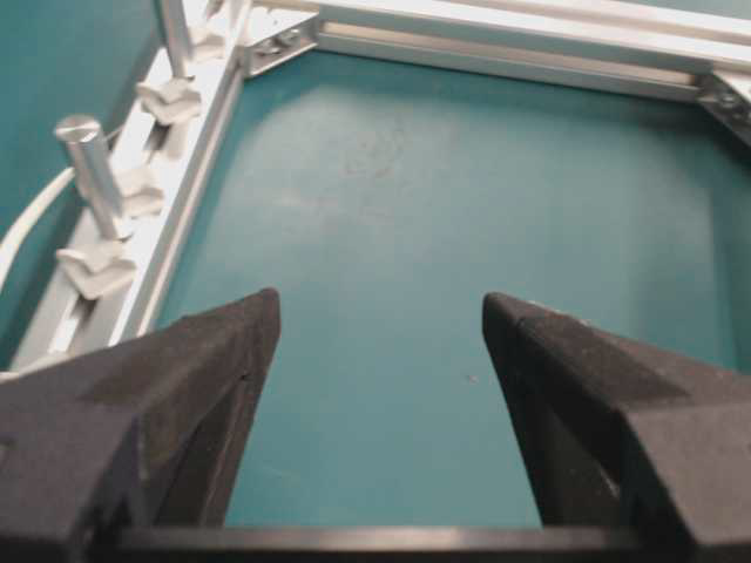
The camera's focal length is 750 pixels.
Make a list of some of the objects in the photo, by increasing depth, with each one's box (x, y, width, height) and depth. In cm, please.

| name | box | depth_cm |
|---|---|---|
| metal cylindrical rod | [55, 115, 76, 124] | 21.5 |
| white plastic clip | [56, 240, 80, 60] | 24.6 |
| white plastic clip | [116, 164, 48, 54] | 26.3 |
| metal cylindrical rod | [154, 0, 40, 77] | 27.9 |
| silver metal corner bracket | [12, 0, 739, 372] | 28.2 |
| white plastic clip | [136, 77, 66, 49] | 28.6 |
| white plastic clip | [189, 25, 36, 38] | 30.7 |

